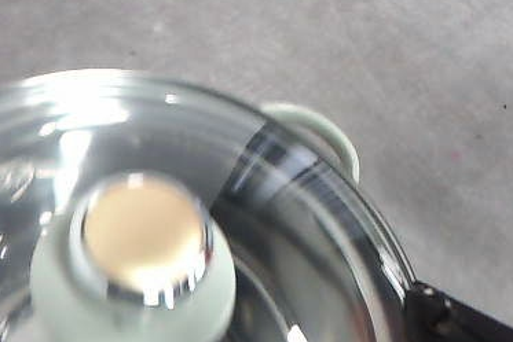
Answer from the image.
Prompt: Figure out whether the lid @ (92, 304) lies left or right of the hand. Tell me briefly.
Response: It's left for the lid @ (92, 304).

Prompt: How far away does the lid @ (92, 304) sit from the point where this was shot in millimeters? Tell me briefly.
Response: Somewhere near 203 mm.

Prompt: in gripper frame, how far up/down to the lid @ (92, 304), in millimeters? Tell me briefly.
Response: It's 38 mm down in the gripper's frame.

